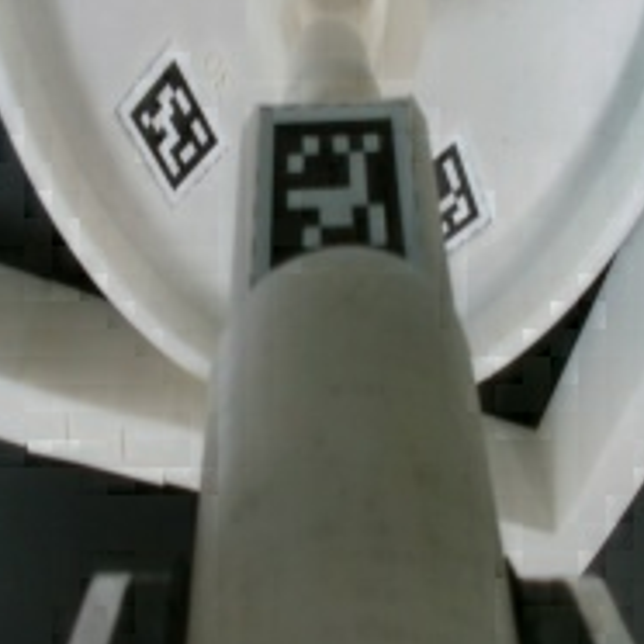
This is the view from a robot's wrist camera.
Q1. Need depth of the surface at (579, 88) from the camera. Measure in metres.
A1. 0.167m

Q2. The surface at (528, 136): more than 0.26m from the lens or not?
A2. no

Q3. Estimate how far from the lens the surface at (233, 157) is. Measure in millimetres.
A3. 178mm

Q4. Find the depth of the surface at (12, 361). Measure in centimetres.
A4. 19.0cm

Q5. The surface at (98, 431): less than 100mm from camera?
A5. no

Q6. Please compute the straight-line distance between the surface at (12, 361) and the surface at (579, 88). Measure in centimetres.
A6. 19.3cm

